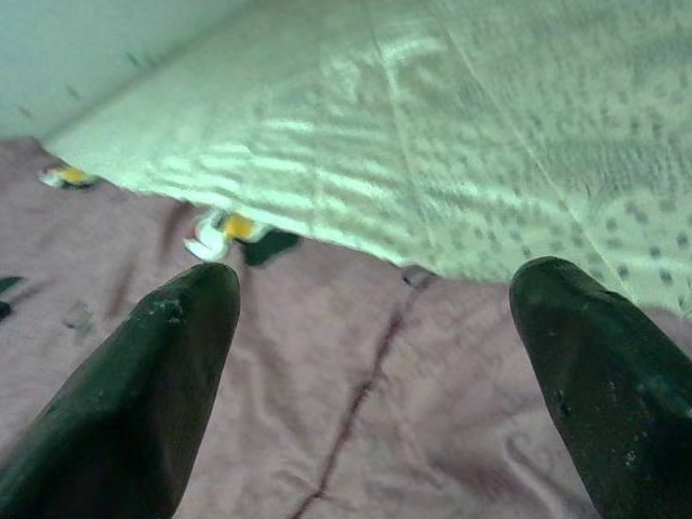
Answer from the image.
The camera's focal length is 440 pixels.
- Camera distance of the surface at [438, 143]? Roughly is fine. Tell me briefly.
- 396mm from the camera.
- Along the viewing direction, how far away is the surface at [503, 38]? Roughly is fine. Answer in a sentence.
- Its depth is about 484mm.
- What is the depth value of the surface at [642, 140]? Roughly is fine. Answer in a sentence.
- The surface at [642, 140] sits about 296mm away.
- For this image, determine the depth of the surface at [330, 22]. Roughly is fine. Tell me briefly.
- Looks like 820mm.
- Estimate how far the surface at [551, 347] lies from the surface at [438, 143] in the physical scene. Roughly is fine. Tell me briefly.
- Close to 337mm.
- Pick the nearer of the surface at [551, 347] and the surface at [42, 376]. Tell me briefly.
- The surface at [551, 347], by the look of it.
- How far from the camera would you say the surface at [446, 294] is? Roughly is fine. Answer in a sentence.
- That's 235mm.
